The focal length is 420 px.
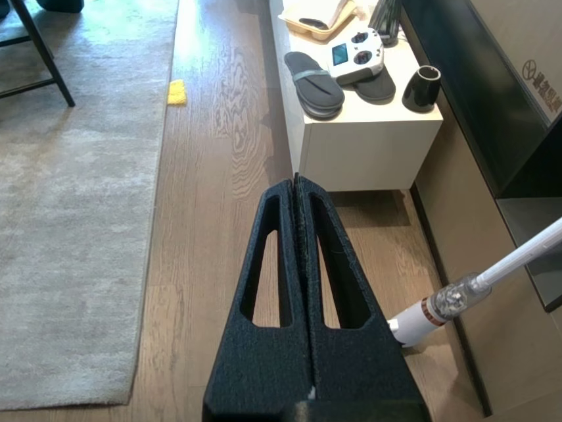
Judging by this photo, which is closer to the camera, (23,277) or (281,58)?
(23,277)

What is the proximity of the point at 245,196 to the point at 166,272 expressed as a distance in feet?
1.256

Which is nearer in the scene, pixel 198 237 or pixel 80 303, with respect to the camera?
pixel 80 303

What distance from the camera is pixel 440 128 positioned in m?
1.311

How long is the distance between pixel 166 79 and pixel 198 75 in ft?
0.457

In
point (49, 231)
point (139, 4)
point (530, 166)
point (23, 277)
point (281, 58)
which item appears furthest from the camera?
point (139, 4)

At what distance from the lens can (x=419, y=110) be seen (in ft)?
3.904

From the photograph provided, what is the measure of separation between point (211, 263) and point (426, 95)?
78.9 centimetres

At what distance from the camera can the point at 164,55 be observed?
1.912 metres

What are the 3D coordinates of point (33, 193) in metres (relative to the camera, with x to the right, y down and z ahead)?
(-0.859, -0.059, 1.404)

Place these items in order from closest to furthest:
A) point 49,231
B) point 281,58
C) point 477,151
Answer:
point 477,151, point 49,231, point 281,58

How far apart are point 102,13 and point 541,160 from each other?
2.070 meters

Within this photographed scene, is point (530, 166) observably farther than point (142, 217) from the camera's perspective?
No

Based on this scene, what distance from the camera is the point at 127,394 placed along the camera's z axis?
1053 millimetres

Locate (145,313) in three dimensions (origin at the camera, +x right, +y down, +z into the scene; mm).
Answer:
(-395, 294, 1198)

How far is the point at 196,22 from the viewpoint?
209.5 cm

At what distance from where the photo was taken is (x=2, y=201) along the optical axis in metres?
1.376

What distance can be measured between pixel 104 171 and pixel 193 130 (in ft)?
1.229

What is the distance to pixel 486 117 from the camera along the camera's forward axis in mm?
1091

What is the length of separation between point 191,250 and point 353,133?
0.608 metres

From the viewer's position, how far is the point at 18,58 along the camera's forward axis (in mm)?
1829

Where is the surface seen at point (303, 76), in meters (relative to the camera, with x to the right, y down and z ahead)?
(0.058, -0.377, 1.180)

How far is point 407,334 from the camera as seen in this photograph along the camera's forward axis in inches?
43.38
